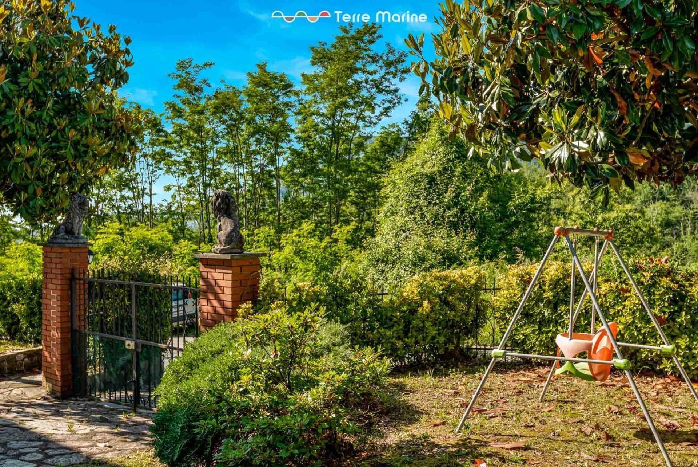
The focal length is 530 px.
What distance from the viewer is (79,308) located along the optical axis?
7566mm

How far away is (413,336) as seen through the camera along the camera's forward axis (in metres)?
6.96

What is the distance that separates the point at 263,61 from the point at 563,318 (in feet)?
48.2

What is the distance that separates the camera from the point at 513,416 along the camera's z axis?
4.94 meters

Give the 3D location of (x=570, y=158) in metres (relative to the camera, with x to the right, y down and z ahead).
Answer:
(1.22, -0.42, 2.94)

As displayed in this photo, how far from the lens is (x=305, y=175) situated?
19578 millimetres

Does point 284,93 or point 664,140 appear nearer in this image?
point 664,140

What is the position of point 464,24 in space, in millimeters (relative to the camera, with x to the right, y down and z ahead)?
(741, -1338, 3404)

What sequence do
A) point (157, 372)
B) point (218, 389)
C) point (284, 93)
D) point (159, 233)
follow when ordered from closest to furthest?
point (218, 389), point (157, 372), point (159, 233), point (284, 93)

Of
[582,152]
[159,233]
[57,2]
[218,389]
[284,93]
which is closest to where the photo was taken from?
[582,152]

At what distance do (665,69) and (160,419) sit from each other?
404 cm

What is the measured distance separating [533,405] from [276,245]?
1518 cm

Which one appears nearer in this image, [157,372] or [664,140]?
[664,140]

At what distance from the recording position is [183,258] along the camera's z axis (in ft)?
52.1

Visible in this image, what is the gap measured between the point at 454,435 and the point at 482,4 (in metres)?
3.33

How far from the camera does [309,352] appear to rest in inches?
173

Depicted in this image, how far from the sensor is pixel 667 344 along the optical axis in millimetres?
4527

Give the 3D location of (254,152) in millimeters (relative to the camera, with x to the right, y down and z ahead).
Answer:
(-3474, -2960, 19469)

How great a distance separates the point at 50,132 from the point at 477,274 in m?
5.63

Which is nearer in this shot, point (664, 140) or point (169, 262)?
point (664, 140)

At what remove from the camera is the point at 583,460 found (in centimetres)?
392

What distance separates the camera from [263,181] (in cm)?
2025

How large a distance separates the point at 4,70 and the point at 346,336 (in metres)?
4.53
